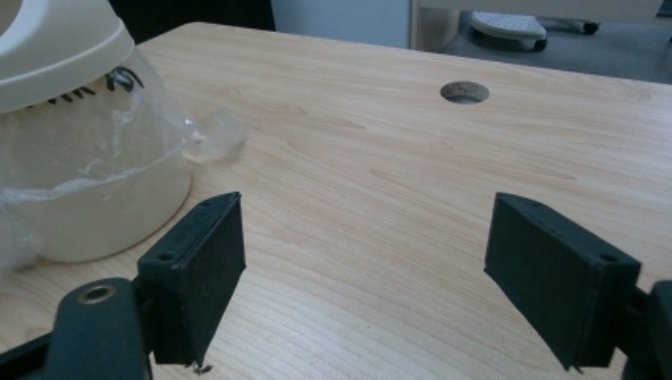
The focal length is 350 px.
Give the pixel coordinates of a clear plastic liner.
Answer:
[119, 151]

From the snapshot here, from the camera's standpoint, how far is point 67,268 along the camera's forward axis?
9.77 inches

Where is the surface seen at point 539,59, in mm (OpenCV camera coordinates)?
(970, -619, 1624)

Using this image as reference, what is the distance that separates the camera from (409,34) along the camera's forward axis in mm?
1496

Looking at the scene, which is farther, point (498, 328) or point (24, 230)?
point (24, 230)

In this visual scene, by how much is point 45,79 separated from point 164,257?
0.169 meters

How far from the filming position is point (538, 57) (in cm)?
164.2

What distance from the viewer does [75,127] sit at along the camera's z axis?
0.191 m

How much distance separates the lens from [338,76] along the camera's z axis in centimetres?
41.9

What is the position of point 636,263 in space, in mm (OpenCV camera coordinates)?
(55, 14, 62)

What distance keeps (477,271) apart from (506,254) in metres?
0.129

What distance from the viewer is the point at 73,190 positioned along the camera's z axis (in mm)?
203

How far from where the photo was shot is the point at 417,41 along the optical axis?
152.6 cm

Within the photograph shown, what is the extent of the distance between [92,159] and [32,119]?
34 mm

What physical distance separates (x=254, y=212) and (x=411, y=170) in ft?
0.427

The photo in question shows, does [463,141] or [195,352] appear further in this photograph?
[463,141]

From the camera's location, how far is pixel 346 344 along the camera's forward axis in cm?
18.7

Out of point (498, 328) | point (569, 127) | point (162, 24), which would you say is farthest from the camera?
point (162, 24)
